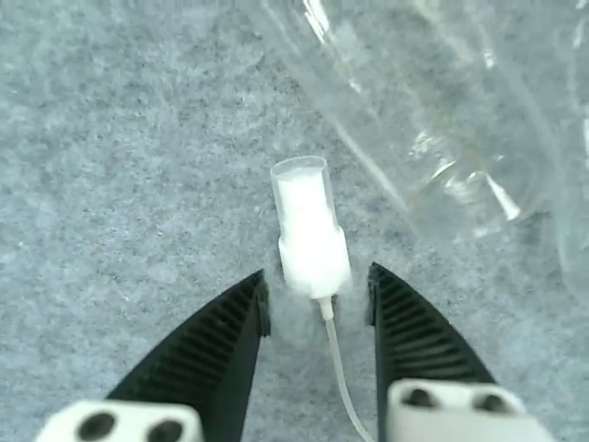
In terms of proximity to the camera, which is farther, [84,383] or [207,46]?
[84,383]

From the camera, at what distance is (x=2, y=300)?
0.162 metres

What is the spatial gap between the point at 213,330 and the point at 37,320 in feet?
0.337

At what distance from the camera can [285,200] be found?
129mm

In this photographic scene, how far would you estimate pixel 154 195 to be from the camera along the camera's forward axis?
140 mm

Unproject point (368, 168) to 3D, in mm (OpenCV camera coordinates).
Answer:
(24, -17, 134)

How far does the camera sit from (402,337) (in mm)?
99

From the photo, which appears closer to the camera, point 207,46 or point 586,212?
point 207,46

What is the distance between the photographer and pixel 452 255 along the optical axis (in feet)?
0.491

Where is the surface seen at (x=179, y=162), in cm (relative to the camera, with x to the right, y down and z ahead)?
(-3.7, -1.9, 13.4)

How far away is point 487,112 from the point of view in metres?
0.125

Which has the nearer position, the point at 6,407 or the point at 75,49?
the point at 75,49

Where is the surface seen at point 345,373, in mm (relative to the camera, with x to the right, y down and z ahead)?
(22, 66, 179)

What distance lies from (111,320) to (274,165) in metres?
0.094

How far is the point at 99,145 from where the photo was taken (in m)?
0.132

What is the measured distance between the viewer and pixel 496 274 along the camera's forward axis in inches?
6.04

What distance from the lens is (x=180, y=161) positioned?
134 millimetres

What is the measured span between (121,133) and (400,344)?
102mm

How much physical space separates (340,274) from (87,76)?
0.322 ft

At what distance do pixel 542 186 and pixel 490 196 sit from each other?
1.6 centimetres

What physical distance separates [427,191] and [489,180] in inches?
0.78

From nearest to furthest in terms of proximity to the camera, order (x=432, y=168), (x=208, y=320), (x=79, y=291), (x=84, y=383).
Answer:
(x=208, y=320), (x=432, y=168), (x=79, y=291), (x=84, y=383)

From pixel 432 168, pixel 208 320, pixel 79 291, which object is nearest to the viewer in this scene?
pixel 208 320
